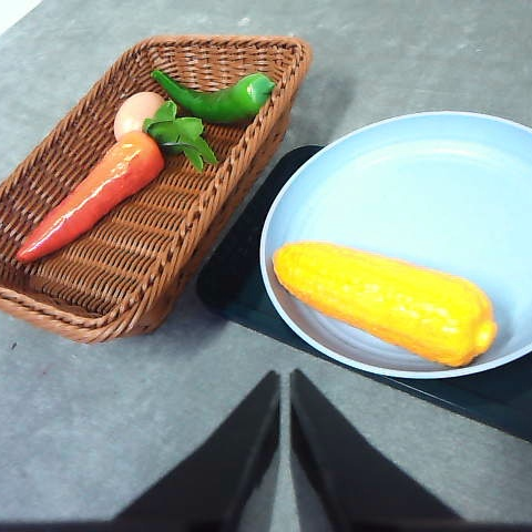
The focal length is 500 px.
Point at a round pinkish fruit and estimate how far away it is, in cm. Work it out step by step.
Location: (137, 111)
Opposite edges: (114, 136), (154, 92)
Span in the image = √((154 − 114)² + (136 − 92)²) = 59 px
Actual span ≈ 5.2 cm
Depth = focal length × actual span / span in the image = 500 × 5.2 / 59 = 44.1 cm
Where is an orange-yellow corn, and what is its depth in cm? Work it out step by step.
Location: (385, 299)
Opposite edges: (273, 267), (495, 334)
Span in the image = √((495 − 273)² + (334 − 267)²) = 232 px
Actual span ≈ 12.9 cm
Depth = focal length × actual span / span in the image = 500 × 12.9 / 232 = 27.8 cm
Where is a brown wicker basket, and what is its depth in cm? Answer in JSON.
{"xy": [19, 273], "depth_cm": 38.4}
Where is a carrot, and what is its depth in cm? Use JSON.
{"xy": [90, 201], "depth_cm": 38.6}
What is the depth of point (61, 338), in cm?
36.2
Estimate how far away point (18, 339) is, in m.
0.373
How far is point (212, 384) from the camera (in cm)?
30.8
